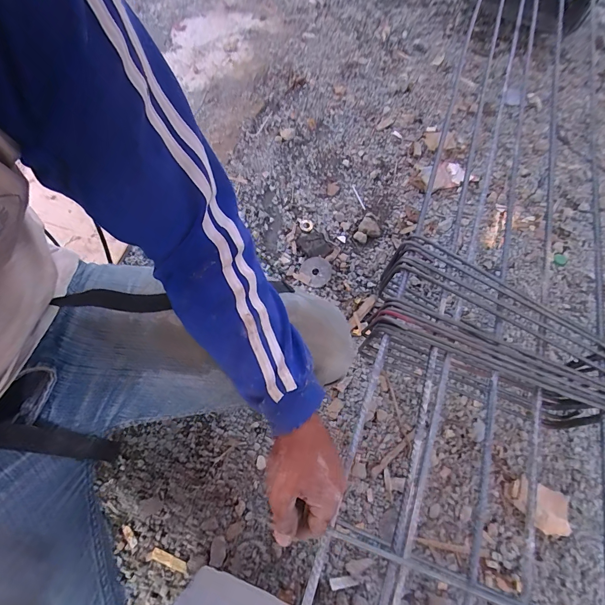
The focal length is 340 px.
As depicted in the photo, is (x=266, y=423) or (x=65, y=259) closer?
(x=65, y=259)

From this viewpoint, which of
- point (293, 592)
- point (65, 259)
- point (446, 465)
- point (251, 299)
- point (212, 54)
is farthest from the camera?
point (212, 54)

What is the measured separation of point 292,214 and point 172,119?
0.585 metres

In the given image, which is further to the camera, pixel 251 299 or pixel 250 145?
pixel 250 145

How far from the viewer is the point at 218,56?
0.980 meters

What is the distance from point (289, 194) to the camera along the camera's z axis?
843 mm

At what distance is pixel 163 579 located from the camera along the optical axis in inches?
21.14

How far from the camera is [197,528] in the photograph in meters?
0.563

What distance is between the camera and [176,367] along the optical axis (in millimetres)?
375

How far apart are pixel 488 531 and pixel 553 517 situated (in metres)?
0.114

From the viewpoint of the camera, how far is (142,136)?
23.5 centimetres

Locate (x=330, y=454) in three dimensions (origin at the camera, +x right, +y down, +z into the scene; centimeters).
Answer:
(2.9, 15.6, 35.2)

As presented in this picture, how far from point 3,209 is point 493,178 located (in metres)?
1.064

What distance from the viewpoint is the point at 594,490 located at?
2.030 ft

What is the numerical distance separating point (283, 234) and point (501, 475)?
2.102ft

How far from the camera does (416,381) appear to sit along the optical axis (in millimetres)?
696

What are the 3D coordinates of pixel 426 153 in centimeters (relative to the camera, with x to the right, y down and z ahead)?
(34.0, -40.9, 94.3)

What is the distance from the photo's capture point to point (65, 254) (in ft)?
1.319

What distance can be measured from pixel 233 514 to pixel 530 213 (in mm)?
987

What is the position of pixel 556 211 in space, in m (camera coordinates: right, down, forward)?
(0.687, -0.244, 0.928)

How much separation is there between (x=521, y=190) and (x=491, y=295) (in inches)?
22.88

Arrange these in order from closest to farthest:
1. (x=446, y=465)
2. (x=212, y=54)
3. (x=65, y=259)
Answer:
(x=65, y=259)
(x=446, y=465)
(x=212, y=54)

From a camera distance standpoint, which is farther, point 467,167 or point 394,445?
point 467,167
